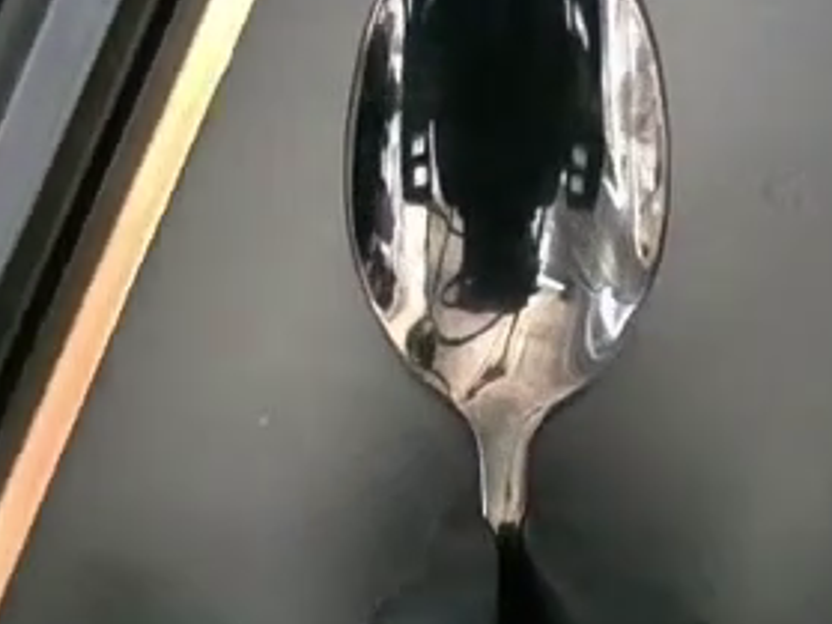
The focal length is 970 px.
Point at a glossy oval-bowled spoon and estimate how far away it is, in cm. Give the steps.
Pixel: (514, 132)
Endpoints: (350, 204), (666, 204)
Size in the image = 666 - 350 = 316 px
Physical size: about 3.3 cm
Depth = focal length * physical size / size in the image = 970 * 3.3 / 316 = 10.1 cm
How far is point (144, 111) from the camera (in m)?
0.11
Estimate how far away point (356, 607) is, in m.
0.10
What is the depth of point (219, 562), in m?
0.11
